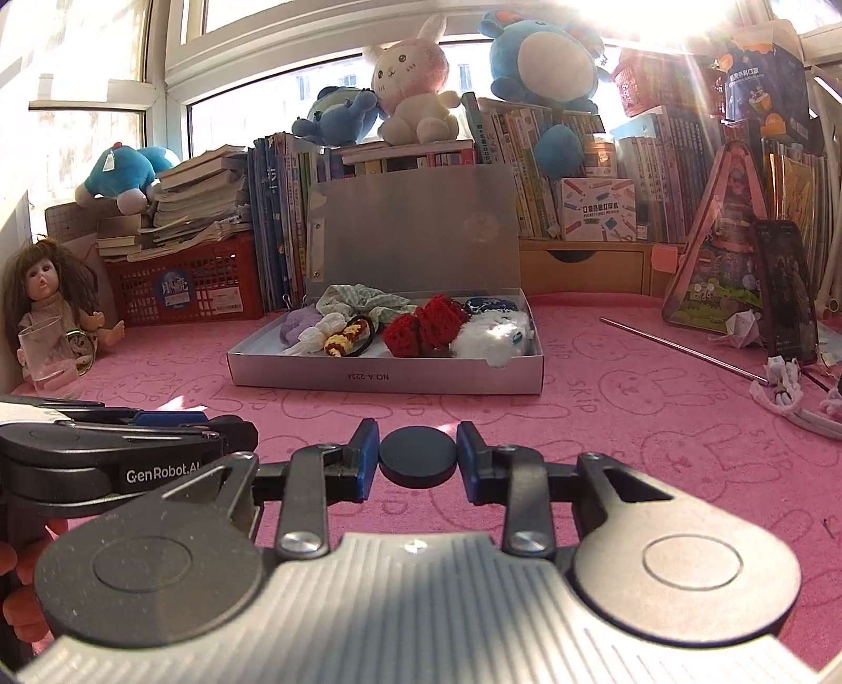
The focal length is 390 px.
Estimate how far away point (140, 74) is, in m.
0.63
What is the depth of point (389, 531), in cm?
18.8
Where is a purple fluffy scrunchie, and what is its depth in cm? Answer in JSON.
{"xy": [299, 319], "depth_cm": 46.0}
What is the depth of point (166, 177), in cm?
54.8
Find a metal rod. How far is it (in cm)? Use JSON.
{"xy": [697, 354], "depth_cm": 33.8}
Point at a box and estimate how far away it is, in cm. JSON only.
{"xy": [598, 210], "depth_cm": 51.3}
